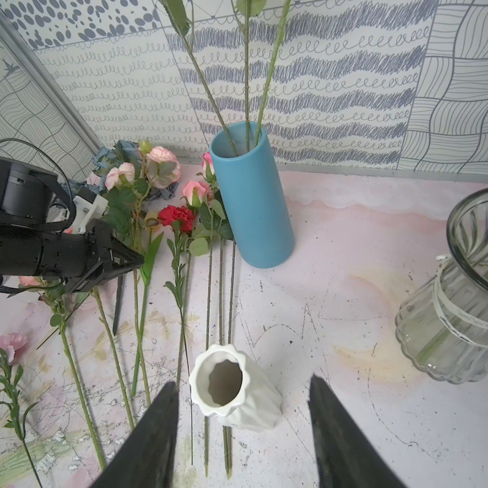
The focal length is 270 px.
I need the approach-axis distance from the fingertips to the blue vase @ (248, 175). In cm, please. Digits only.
25.6
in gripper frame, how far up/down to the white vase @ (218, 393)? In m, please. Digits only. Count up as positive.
-0.134
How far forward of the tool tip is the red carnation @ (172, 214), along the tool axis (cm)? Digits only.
41.1
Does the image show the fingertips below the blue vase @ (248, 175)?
yes
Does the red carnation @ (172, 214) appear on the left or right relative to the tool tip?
left
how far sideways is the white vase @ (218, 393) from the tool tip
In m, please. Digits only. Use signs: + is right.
-0.021
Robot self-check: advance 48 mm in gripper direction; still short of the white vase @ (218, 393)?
yes
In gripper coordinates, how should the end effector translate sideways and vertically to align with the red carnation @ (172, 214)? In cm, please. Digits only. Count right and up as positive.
(-13.1, -10.2)
